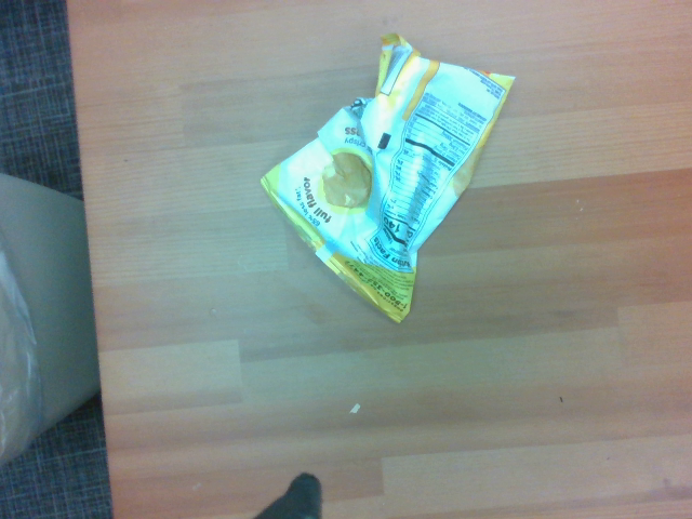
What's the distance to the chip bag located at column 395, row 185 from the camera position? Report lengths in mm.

Around 370 mm.

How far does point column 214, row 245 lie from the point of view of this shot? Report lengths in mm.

Around 420 mm.

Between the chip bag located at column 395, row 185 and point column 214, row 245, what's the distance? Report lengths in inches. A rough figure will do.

Around 5 in.

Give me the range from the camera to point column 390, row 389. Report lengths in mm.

Around 418 mm.

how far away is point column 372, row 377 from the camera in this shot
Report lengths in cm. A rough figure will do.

Around 42 cm.

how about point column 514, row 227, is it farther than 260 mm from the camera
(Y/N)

Y.

